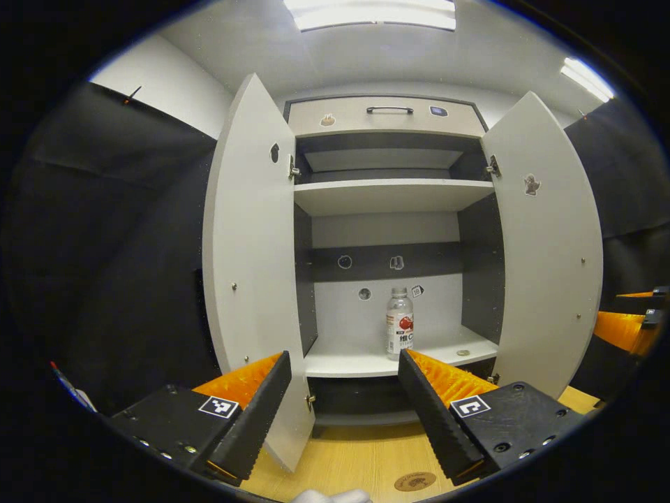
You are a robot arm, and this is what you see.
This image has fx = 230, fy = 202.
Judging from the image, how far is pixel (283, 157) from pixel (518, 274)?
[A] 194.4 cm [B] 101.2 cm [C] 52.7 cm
[C]
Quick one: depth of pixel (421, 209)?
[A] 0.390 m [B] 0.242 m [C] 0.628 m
[C]
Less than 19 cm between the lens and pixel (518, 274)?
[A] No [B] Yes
[A]
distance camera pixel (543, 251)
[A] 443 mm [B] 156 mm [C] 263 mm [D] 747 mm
[C]
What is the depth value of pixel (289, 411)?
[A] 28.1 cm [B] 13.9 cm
[A]
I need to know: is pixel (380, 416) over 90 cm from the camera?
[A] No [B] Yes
[A]
